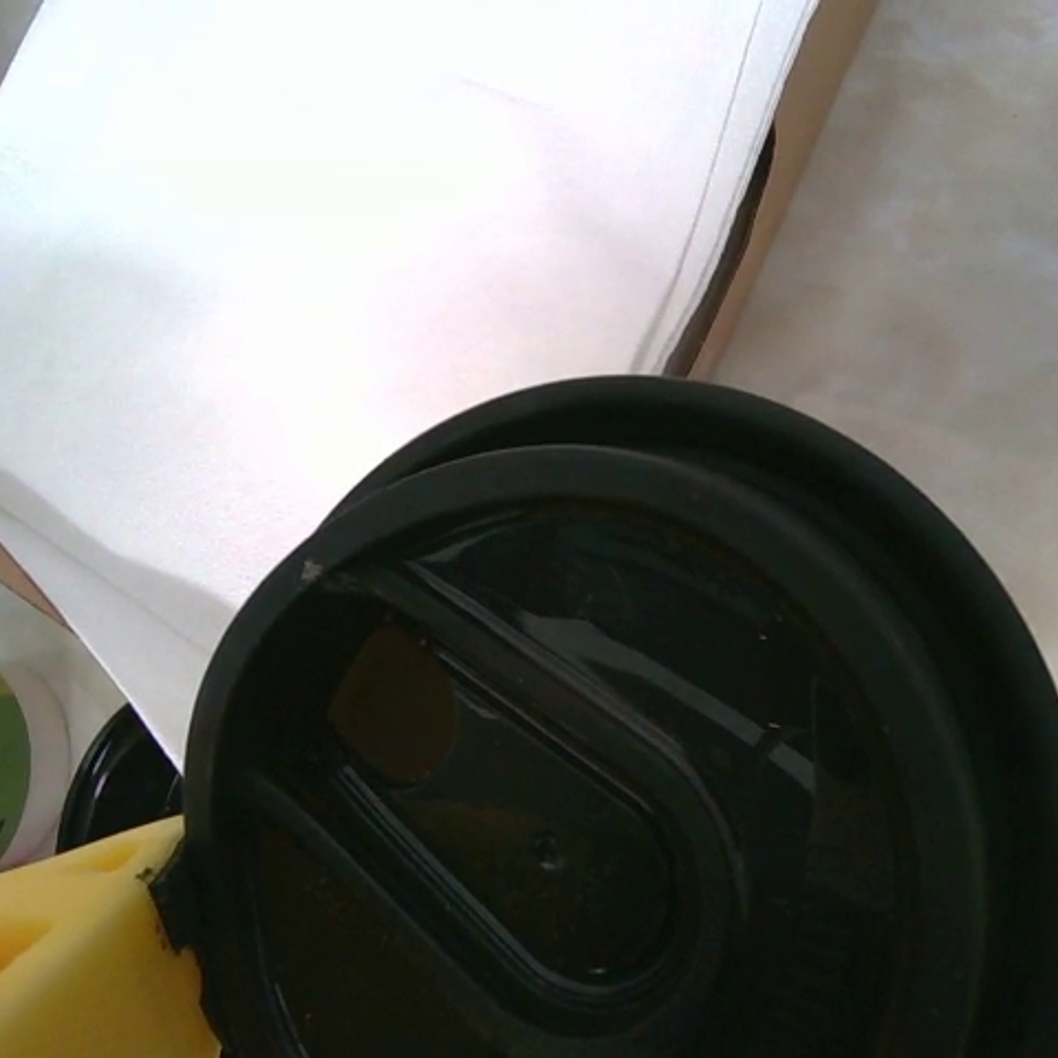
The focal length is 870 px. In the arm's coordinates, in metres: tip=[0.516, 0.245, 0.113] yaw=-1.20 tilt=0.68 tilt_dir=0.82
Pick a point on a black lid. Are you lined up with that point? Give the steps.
Black lid: pixel (635, 728)
Where the gripper would land if lowered straight down: (619, 865)
Error right in the image ≈ 0.008 m
Error up in the image ≈ 0.016 m
Image right, in the arm's axes = (cos(yaw), sin(yaw)) = (cos(-1.20), sin(-1.20)) = (0.362, -0.932)
Image up, in the arm's axes = (-sin(yaw), cos(yaw)) = (0.932, 0.362)
Move = error right × image right + error up × image up = 0.008 × (0.362, -0.932) + 0.016 × (0.932, 0.362) = (0.018, -0.002) m
Target = tip + move = (0.516, 0.245) + (0.018, -0.002) = (0.534, 0.243) m
Distance to move = √(0.018² + (-0.002)²) = 0.018 m
Lined up (within 0.02 m)? 0.018 < 0.02, so yes
